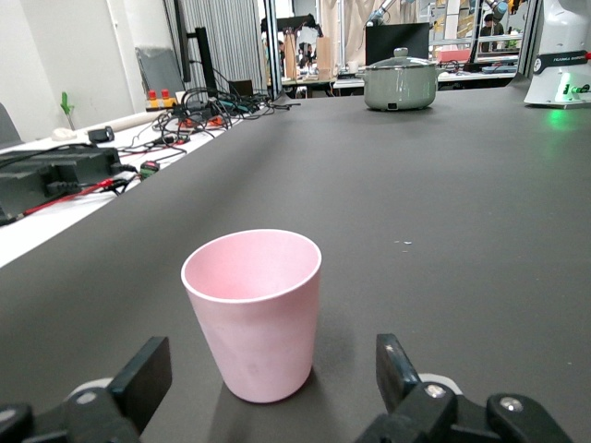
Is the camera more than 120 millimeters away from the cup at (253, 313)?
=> yes
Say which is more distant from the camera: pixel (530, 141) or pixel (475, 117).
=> pixel (475, 117)
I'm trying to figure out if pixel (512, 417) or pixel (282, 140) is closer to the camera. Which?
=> pixel (512, 417)
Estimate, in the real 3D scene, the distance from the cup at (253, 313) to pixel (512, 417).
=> 107 millimeters
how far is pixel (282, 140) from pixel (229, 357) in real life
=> 768 millimeters
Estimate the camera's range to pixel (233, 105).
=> 1419 millimeters
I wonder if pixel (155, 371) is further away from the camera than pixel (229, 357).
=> no
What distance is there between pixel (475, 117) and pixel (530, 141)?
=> 336 millimeters
